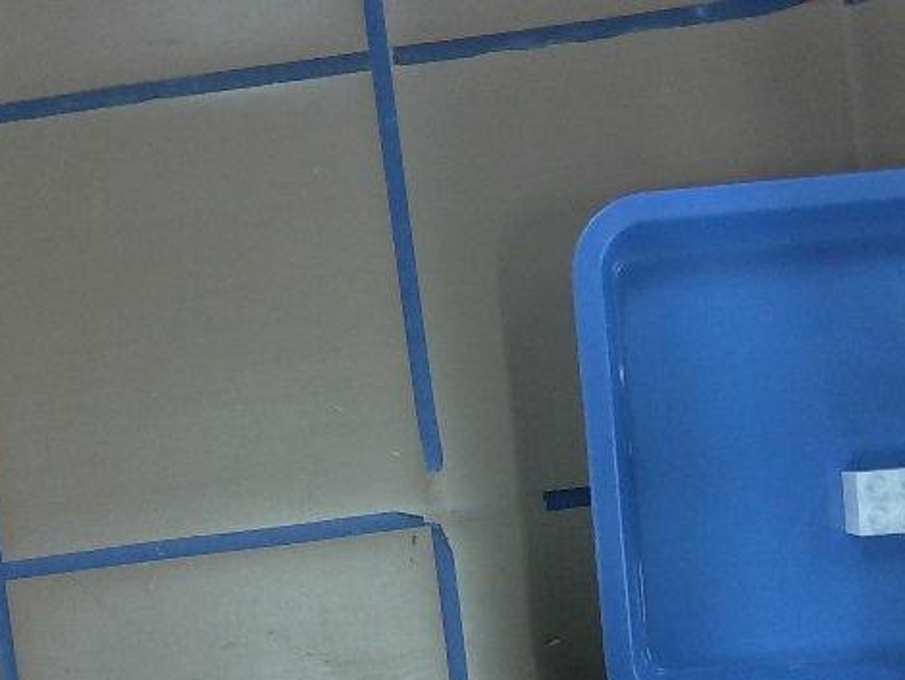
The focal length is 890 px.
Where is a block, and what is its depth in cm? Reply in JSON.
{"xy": [879, 496], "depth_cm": 44.3}
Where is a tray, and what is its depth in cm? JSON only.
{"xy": [784, 336], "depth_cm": 46.1}
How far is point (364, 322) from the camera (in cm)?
46.7
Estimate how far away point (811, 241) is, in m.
0.458
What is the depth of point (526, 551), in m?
0.468
